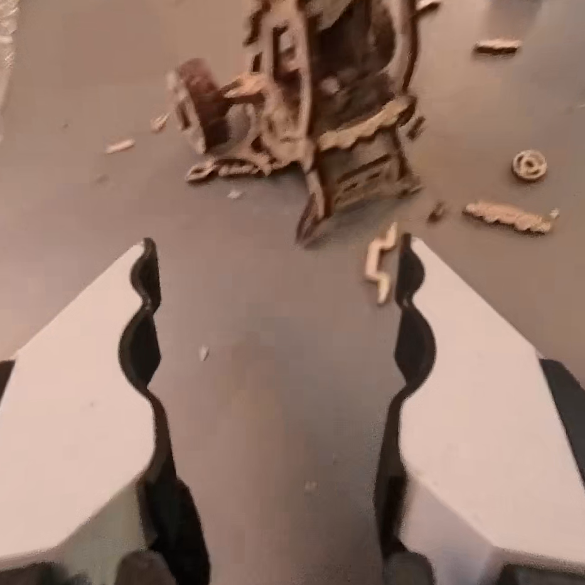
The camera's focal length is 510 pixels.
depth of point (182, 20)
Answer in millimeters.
238
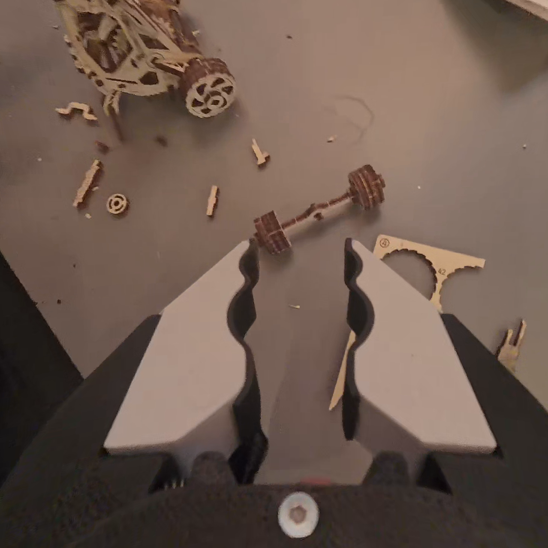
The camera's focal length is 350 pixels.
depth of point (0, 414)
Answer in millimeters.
224
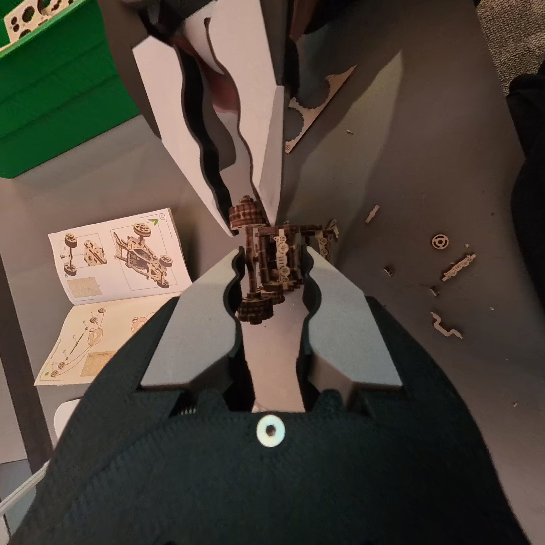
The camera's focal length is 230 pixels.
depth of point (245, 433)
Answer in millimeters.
49
